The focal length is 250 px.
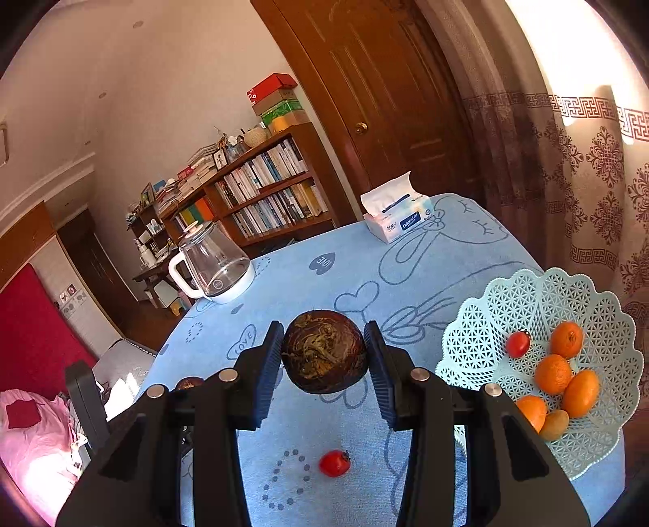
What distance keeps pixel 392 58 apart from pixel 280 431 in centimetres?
146.8

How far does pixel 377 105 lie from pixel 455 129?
0.433 m

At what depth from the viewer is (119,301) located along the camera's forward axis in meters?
3.804

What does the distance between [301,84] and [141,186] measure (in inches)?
85.25

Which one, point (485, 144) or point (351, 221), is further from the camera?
point (351, 221)

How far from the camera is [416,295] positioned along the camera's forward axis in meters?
0.332

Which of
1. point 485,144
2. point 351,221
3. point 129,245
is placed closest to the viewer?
point 485,144

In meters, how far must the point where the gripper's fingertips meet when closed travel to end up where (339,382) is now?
0.032

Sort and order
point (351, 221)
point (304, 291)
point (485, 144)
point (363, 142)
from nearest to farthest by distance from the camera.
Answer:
point (304, 291) → point (485, 144) → point (363, 142) → point (351, 221)

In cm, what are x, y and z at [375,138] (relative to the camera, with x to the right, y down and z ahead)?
(29.4, -69.6, 121.4)

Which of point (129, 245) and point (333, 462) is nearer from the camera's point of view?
point (333, 462)

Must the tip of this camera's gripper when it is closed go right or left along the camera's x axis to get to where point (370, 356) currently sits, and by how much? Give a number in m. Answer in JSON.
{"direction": "right", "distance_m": 0.020}

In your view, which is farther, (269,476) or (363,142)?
(363,142)

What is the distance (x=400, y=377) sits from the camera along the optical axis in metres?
0.077

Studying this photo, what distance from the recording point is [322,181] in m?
1.281

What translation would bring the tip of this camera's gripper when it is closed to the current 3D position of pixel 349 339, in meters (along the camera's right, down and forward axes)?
(0.011, -0.004, -0.023)

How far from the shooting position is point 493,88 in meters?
0.528

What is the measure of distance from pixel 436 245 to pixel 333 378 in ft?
1.186

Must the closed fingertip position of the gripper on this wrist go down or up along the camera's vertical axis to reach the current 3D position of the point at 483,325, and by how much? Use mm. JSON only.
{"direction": "down", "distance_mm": 24}

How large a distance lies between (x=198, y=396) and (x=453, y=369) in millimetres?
202

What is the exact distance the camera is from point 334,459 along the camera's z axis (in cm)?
17.5

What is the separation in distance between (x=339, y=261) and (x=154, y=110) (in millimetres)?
2277

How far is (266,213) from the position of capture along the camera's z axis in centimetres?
156.7

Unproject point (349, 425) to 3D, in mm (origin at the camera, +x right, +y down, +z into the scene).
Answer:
(28, 166, 221)

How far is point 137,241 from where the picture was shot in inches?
99.34

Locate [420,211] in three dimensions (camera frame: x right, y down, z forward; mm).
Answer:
(196, -107, 463)

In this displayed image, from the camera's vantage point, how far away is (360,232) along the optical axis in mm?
567
